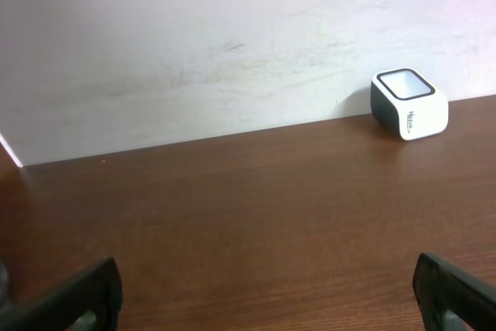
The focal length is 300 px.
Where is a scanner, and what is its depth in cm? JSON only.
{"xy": [411, 103], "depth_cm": 47.8}
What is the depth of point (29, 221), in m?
0.46
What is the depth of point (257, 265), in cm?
31.8
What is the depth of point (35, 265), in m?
0.37
